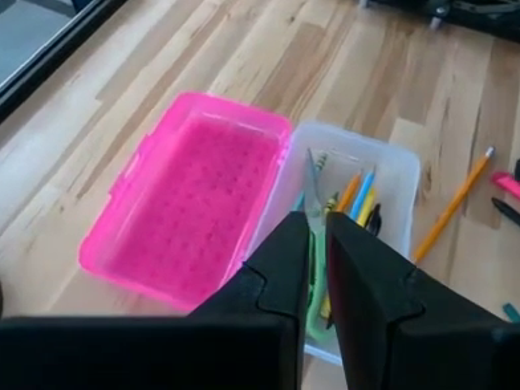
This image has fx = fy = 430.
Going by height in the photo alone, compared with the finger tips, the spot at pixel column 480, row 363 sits lower.
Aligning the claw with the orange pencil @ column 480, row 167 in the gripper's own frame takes 21.2 cm right and 11.6 cm down.
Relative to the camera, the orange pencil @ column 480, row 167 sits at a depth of 48.0 cm.
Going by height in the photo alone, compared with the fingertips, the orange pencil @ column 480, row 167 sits higher.
